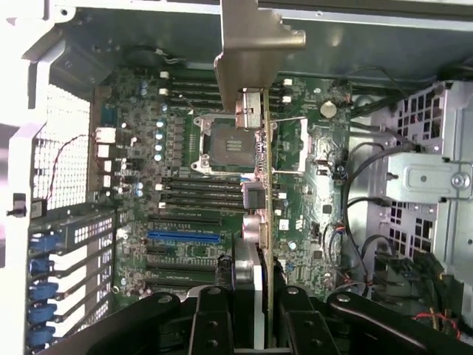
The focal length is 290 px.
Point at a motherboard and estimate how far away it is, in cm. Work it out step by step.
Position in the image: (178, 168)
Opposite edges: (98, 186), (339, 191)
Size in the image = √((339 - 98)² + (191 - 186)²) = 241 px
True size ≈ 29.4 cm
Distance from the camera = focal length · true size / size in the image = 290 · 29.4 / 241 = 35.4 cm
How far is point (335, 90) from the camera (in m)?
0.357
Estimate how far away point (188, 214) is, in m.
0.362
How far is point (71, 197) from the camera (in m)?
0.297
